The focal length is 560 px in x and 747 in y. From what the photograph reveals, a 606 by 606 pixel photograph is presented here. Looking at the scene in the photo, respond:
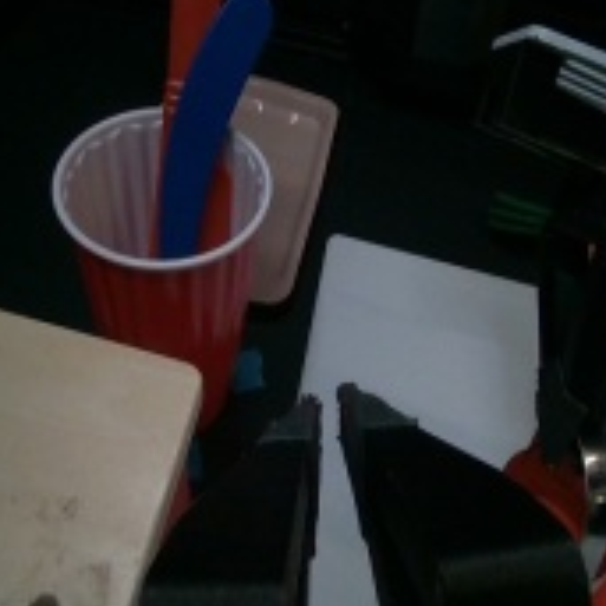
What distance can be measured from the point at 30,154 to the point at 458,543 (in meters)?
0.44

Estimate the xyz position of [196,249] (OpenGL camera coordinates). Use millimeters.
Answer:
(-55, 20, -289)

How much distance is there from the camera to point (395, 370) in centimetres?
33.3

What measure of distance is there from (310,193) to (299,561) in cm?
34.4

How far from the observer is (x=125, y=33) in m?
0.56

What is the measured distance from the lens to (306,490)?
102 mm

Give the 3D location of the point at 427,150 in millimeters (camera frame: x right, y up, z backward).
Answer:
(107, 99, -478)

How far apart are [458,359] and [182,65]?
205 mm

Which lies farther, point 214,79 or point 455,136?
point 455,136

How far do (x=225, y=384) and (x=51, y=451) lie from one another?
12.8 centimetres

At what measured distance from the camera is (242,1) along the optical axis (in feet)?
0.86

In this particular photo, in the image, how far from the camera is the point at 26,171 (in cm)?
41.9

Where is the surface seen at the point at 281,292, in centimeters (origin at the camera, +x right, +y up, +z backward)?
(-1.3, 0.5, -35.2)

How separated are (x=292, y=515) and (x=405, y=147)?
42.2 centimetres

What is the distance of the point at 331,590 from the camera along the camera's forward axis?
25.5cm

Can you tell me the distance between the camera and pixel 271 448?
0.358 ft

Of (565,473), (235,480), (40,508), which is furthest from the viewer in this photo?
(565,473)

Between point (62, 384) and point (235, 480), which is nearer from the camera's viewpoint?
point (235, 480)

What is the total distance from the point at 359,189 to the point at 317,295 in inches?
4.06

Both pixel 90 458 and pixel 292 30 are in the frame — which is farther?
pixel 292 30

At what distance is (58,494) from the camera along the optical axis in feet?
0.54

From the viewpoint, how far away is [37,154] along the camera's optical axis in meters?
0.43

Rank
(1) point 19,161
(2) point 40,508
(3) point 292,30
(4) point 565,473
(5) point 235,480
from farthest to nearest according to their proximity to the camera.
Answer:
(3) point 292,30
(1) point 19,161
(4) point 565,473
(2) point 40,508
(5) point 235,480
